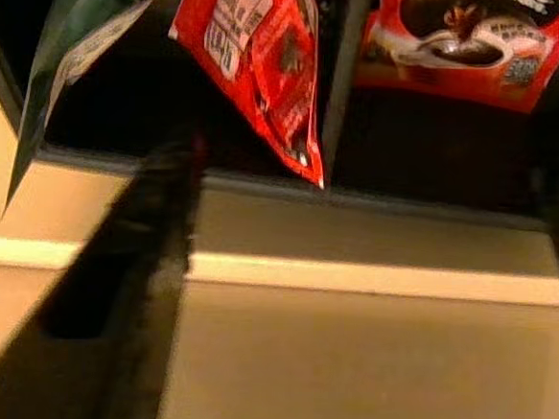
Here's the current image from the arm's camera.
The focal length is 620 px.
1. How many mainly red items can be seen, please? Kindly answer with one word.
Two
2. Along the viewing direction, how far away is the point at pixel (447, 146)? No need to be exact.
193 mm
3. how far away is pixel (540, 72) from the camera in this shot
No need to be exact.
191 mm
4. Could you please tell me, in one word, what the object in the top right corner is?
Packet
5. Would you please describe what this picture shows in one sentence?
Two red packets and a green one are at the top of the picture against a dark compartmented area, with a beige surface below and a blurry dark object at the lower left.
